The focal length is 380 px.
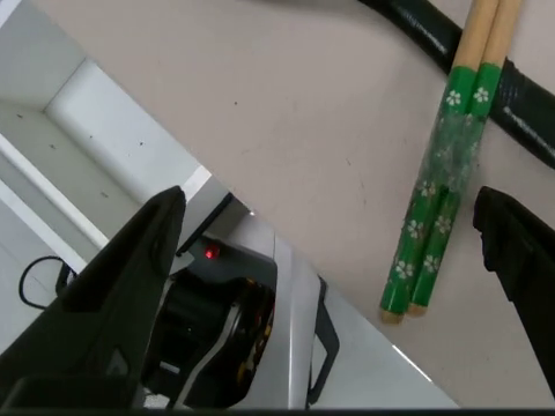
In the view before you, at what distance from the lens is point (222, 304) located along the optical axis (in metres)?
0.777

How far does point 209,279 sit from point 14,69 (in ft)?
1.504

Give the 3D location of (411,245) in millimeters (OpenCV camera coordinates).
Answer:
(38, 11, 104)

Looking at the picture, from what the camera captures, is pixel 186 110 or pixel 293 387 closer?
pixel 186 110

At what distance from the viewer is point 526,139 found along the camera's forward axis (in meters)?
0.118

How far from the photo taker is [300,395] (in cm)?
68.2

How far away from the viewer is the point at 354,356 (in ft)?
2.585

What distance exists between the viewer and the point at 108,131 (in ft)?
1.968

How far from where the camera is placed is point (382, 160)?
134mm

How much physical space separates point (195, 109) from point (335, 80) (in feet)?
0.175

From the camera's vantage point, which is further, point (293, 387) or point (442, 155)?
point (293, 387)

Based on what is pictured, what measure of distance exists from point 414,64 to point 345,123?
0.032 meters

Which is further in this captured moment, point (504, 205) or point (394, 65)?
point (394, 65)

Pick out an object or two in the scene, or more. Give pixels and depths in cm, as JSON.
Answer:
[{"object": "chopsticks", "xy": [445, 173], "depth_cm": 10.3}]

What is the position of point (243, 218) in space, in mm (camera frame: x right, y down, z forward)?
(-63, 21, 714)

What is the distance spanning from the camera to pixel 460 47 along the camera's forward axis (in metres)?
0.107

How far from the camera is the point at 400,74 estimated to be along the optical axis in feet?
0.427

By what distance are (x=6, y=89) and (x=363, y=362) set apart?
78.4 cm
